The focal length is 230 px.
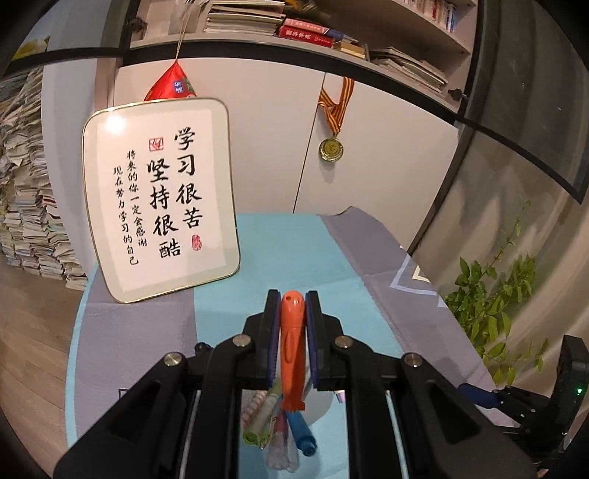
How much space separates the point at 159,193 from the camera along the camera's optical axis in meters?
0.225

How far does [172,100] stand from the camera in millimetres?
204

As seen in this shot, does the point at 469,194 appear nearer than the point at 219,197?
No

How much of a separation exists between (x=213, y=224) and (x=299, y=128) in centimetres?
36.1

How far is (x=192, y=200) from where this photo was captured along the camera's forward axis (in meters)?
0.250

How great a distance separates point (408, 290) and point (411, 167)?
462mm

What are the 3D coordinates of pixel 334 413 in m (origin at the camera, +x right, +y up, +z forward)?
(0.041, -0.181, 0.183)

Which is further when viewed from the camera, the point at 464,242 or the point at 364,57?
the point at 464,242

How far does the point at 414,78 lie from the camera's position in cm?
53.7

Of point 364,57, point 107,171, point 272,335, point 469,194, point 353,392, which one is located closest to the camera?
point 353,392

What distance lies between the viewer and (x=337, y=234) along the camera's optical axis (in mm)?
437

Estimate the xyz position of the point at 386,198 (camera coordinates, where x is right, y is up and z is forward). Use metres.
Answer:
(0.298, 0.139, 0.692)

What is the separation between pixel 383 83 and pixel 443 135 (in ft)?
0.923

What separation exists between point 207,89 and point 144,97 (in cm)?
15.6

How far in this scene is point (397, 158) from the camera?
0.605 meters

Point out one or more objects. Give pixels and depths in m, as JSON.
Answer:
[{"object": "orange pen", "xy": [293, 354], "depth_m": 0.100}]

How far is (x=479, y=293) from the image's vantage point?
40.4 cm

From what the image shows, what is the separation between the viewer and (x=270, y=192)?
60.2cm
